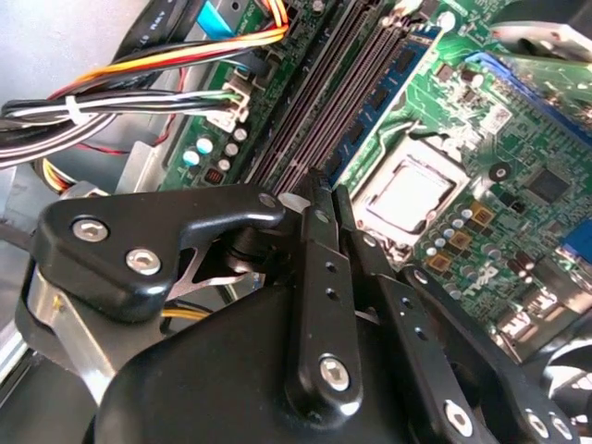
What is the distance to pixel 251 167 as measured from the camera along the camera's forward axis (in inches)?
7.17

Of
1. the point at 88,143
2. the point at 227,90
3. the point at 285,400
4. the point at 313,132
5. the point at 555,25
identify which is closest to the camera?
the point at 285,400

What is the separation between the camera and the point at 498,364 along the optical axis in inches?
3.69

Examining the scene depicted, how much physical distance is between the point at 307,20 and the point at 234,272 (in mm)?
113

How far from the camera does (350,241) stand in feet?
0.427

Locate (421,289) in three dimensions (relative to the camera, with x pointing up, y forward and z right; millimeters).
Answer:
(-22, 116, 40)

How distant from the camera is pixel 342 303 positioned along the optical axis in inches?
3.36

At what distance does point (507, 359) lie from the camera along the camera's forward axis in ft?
0.323

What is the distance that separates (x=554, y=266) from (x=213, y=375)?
23.8 cm

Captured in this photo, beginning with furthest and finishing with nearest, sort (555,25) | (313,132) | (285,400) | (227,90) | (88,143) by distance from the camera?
(88,143), (313,132), (227,90), (555,25), (285,400)

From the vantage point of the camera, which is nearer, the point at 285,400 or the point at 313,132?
the point at 285,400

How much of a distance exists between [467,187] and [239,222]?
5.86 inches

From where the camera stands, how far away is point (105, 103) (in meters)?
0.124

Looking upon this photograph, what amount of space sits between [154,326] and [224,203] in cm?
4.2

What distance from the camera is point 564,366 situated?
18.6 centimetres

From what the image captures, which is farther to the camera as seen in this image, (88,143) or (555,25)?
(88,143)

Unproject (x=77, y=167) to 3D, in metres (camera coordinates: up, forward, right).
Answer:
(0.029, 0.204, -0.122)

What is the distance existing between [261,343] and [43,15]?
19.1cm

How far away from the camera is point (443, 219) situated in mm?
209

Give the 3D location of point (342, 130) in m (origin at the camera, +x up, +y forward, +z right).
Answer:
(0.043, 0.180, 0.023)

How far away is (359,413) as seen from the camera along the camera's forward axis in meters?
0.068

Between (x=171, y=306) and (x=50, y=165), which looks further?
(x=171, y=306)
